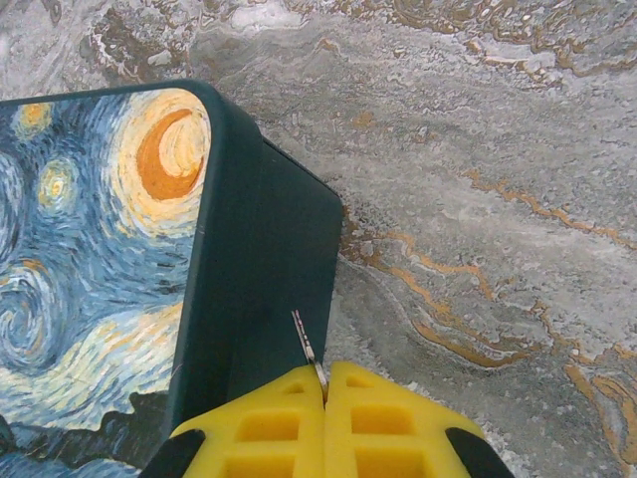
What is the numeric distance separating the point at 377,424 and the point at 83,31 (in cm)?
27.3

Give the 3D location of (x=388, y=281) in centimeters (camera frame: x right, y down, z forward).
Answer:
(2.3, 1.5, 13.4)

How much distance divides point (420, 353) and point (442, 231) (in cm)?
4.1

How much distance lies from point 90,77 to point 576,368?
0.879 feet

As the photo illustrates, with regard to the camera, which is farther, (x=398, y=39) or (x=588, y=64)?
(x=398, y=39)

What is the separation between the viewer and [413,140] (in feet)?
0.454

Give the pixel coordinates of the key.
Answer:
[305,342]

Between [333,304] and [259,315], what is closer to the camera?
[259,315]

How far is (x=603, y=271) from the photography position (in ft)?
0.360

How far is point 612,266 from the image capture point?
0.109 meters

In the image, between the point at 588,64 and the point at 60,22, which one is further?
the point at 60,22

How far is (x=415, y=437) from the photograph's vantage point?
0.202 ft

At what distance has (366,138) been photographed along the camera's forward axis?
0.146m

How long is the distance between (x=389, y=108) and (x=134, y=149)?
93 millimetres

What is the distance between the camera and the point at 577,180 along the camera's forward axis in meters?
0.116

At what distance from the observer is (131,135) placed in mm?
87

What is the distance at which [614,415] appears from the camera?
10.4 centimetres

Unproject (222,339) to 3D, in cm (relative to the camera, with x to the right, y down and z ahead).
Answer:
(-2.0, 2.1, 8.0)
